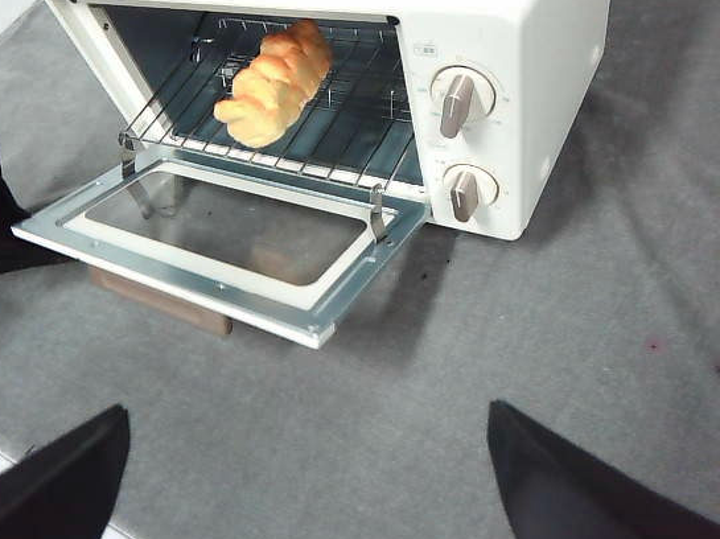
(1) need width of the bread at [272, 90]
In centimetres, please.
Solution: My estimate is 4.9 cm.
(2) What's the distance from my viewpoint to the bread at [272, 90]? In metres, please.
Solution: About 0.428 m.
